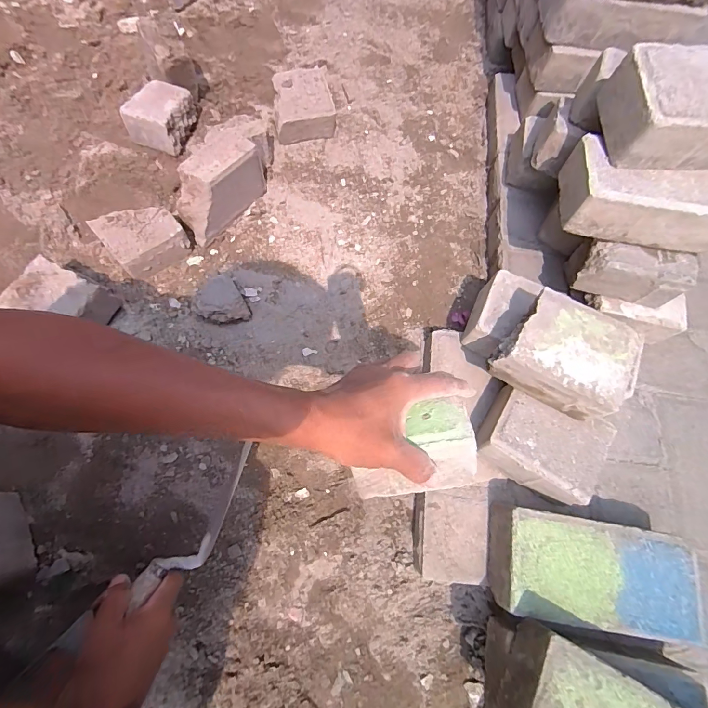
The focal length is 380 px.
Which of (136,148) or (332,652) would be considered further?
(136,148)

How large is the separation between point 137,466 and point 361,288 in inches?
16.50

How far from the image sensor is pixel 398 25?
2.800 feet

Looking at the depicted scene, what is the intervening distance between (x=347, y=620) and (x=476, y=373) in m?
0.357

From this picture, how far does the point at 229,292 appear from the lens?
0.548m

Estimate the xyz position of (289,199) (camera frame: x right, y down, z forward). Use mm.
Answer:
(-115, -276, 677)

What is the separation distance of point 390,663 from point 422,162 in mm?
794

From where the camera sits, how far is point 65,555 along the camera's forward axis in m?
0.467

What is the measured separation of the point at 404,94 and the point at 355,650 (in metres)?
0.961

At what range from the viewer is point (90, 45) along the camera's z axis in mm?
744

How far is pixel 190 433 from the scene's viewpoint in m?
0.264

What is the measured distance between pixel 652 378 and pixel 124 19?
3.787ft

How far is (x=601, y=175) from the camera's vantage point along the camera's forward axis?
41.8 centimetres

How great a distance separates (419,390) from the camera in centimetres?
30.2

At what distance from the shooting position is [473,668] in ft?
1.512

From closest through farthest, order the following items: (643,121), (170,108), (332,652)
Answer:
(643,121)
(332,652)
(170,108)

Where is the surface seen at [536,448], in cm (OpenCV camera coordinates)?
(20.7, 10.7, 43.1)

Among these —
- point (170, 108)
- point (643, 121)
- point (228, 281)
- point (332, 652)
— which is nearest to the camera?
point (643, 121)

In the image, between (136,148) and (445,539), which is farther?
(136,148)

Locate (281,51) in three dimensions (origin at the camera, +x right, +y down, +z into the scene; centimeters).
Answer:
(-15.3, -64.1, 80.5)

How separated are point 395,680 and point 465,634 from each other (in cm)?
9.9

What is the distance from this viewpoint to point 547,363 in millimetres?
400

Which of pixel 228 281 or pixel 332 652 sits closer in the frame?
pixel 332 652
